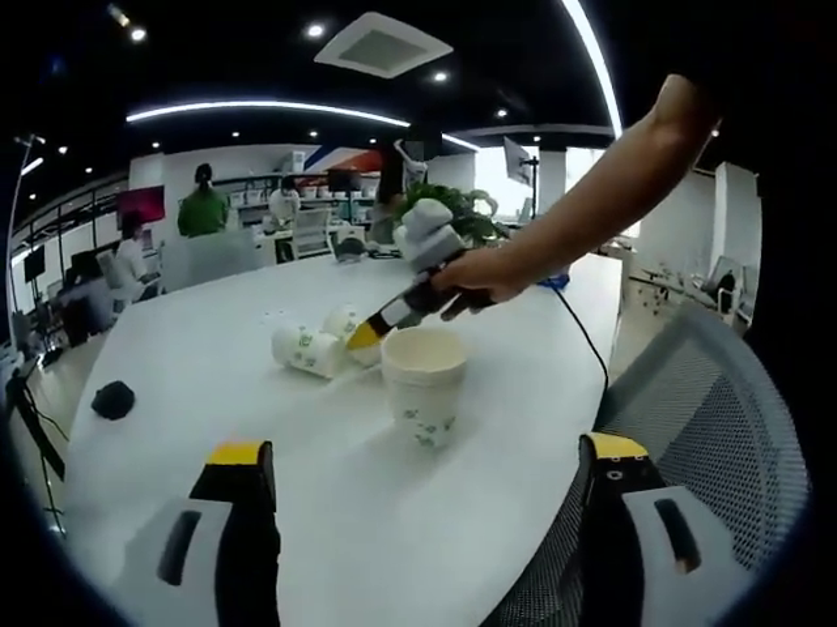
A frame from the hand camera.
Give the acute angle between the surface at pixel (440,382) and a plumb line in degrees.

5

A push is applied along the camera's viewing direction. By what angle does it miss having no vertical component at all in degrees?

22

